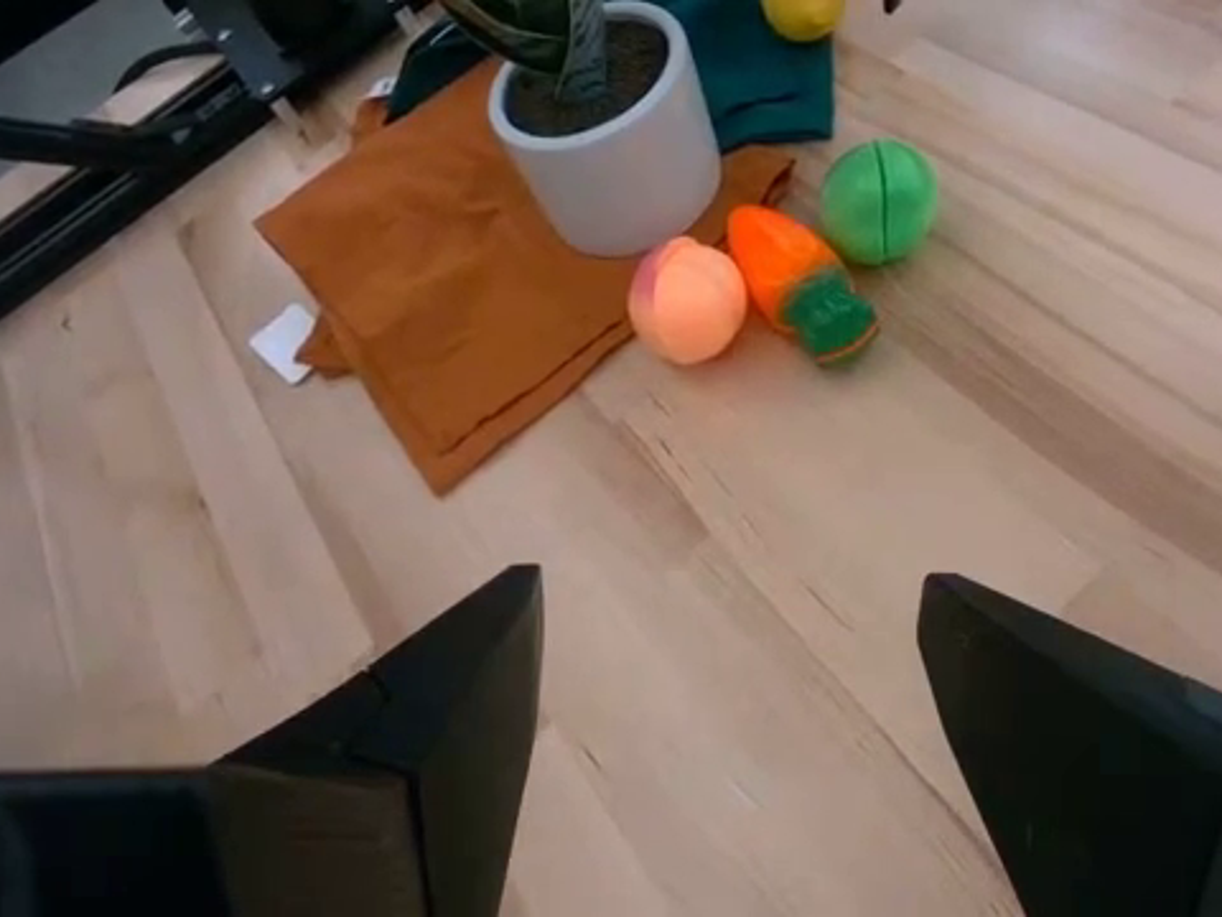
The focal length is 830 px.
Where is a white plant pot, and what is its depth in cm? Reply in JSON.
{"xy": [627, 177], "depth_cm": 37.0}
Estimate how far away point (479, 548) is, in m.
0.359
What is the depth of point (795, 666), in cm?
29.5
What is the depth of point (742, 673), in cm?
29.9
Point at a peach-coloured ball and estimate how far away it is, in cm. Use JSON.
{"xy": [688, 294], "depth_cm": 33.6}
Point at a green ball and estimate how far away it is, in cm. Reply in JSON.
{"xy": [882, 189], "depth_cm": 33.1}
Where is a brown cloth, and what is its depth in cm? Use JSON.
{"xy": [474, 319], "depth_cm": 41.8}
